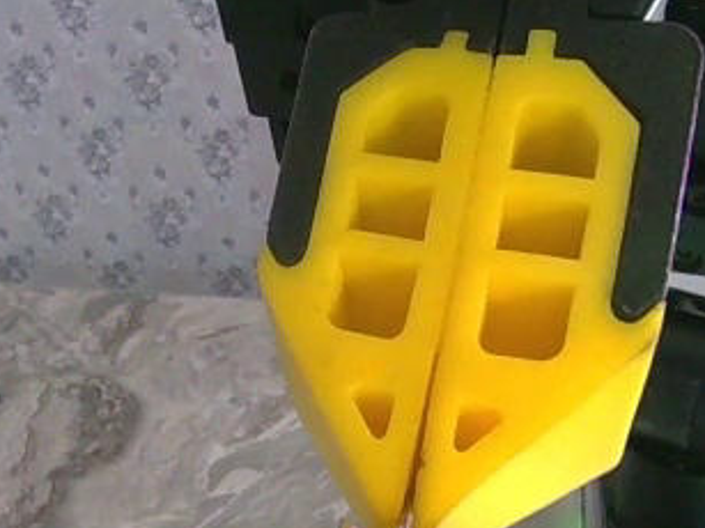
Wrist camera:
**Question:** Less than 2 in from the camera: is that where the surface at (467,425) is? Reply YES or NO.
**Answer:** NO

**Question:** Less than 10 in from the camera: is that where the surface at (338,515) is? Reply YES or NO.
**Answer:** NO

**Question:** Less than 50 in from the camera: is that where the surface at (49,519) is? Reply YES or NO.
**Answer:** YES

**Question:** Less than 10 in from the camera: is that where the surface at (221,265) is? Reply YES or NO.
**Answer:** NO

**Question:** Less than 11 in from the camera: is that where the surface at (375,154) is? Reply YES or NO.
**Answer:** YES

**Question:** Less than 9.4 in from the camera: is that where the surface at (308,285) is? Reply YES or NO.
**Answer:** YES

